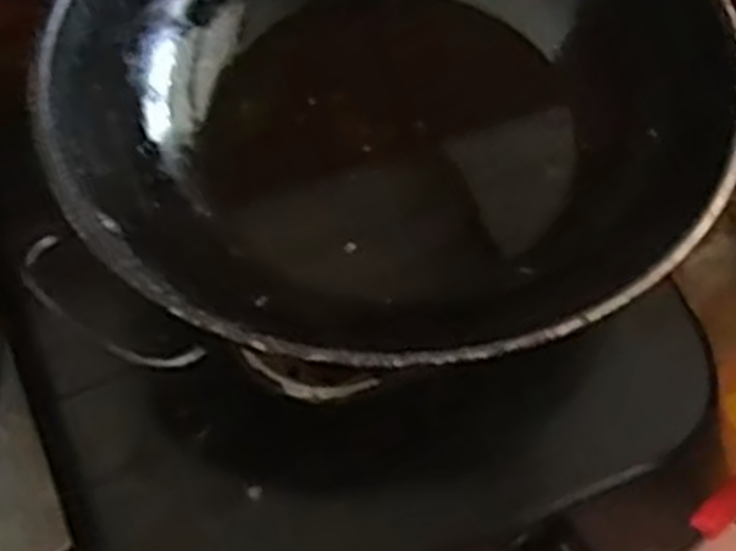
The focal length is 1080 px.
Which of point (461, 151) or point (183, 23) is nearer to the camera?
point (183, 23)

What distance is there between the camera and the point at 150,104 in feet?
1.581

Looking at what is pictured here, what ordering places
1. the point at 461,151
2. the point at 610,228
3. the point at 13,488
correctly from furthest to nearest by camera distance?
the point at 461,151
the point at 610,228
the point at 13,488

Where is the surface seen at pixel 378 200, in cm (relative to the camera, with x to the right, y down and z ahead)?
(0.5, -3.8, 54.9)

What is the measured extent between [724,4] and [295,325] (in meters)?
0.249

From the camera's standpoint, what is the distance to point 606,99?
0.529m

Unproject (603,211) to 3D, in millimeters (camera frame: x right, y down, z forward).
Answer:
(113, -31, 520)

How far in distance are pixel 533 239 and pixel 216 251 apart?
152 mm

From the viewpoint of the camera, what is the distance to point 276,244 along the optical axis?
1.718 feet

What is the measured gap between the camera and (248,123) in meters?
0.564

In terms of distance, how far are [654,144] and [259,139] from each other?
0.200 m

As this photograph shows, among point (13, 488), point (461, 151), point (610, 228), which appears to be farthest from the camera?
point (461, 151)

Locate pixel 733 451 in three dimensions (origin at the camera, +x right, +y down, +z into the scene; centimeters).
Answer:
(18.9, 9.1, 56.6)

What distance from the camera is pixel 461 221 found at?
1.760ft

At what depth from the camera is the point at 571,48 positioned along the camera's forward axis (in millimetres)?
527

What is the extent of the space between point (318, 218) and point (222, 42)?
99 mm

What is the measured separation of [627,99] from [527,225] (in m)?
0.080

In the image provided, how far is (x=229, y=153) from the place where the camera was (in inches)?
21.64

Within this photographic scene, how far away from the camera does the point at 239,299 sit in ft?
1.622

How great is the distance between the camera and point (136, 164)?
513mm

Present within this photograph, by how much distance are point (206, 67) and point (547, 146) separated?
181 mm

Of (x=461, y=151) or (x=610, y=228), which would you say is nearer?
(x=610, y=228)
